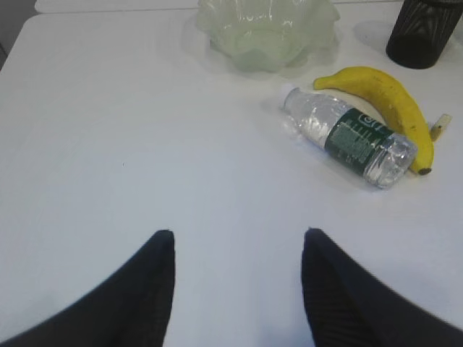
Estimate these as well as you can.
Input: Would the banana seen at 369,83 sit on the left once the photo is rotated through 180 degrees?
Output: Yes
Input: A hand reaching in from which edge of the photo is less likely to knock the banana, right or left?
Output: Left
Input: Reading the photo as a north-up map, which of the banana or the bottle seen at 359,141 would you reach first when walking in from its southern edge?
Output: The bottle
